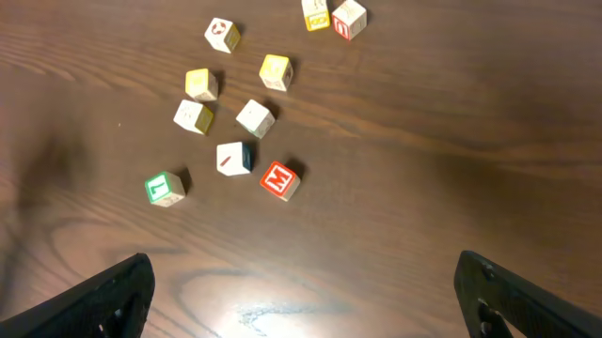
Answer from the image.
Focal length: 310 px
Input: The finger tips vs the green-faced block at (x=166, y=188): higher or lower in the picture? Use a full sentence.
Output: The finger tips are lower in the picture.
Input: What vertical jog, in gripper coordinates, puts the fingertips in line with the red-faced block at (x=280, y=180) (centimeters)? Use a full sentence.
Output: The gripper's vertical error to the red-faced block at (x=280, y=180), expressed in its own frame, is 7.7 cm down.
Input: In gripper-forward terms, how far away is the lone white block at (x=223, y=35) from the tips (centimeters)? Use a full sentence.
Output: In the pointing direction, the distance still to close between the jaws and the lone white block at (x=223, y=35) is 35.1 cm.
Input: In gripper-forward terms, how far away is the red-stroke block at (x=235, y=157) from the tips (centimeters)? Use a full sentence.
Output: In the pointing direction, the distance still to close between the jaws and the red-stroke block at (x=235, y=157) is 24.7 cm.
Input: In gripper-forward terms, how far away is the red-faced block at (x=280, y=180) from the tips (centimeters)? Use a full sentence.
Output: In the pointing direction, the distance still to close between the jaws and the red-faced block at (x=280, y=180) is 21.9 cm.
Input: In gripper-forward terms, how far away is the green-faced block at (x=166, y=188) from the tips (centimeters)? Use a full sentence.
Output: In the pointing direction, the distance still to close between the jaws and the green-faced block at (x=166, y=188) is 23.6 cm.
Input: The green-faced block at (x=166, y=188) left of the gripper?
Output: yes
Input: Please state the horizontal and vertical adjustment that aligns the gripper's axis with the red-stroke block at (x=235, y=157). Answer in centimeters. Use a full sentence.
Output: To center the red-stroke block at (x=235, y=157) on the tool axis, the gripper moves 7.2 cm left and 6.1 cm down.
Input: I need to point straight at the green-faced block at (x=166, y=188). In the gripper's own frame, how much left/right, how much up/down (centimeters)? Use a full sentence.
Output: The sideways and vertical offset from the gripper's axis to the green-faced block at (x=166, y=188) is 15.4 cm left and 9.6 cm down.
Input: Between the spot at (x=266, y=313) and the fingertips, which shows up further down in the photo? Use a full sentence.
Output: In the photo, the spot at (x=266, y=313) appears further down.
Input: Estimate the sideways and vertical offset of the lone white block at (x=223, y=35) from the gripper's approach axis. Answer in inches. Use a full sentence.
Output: To line the gripper up with the lone white block at (x=223, y=35) in its own frame, it should move 3.9 in left and 2.5 in up.
